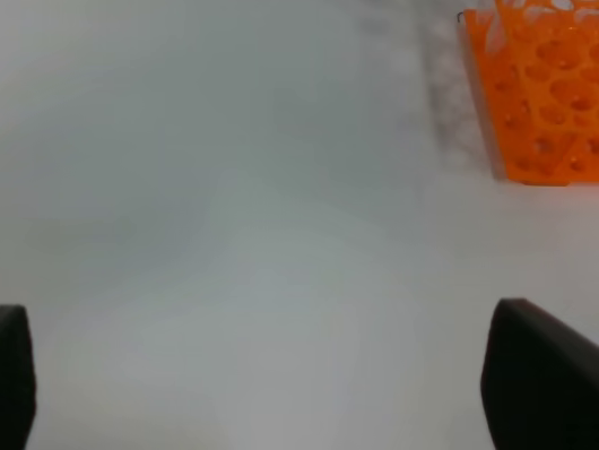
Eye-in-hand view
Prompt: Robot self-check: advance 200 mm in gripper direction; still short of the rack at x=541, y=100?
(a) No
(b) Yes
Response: b

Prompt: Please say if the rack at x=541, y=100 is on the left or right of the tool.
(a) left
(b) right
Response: b

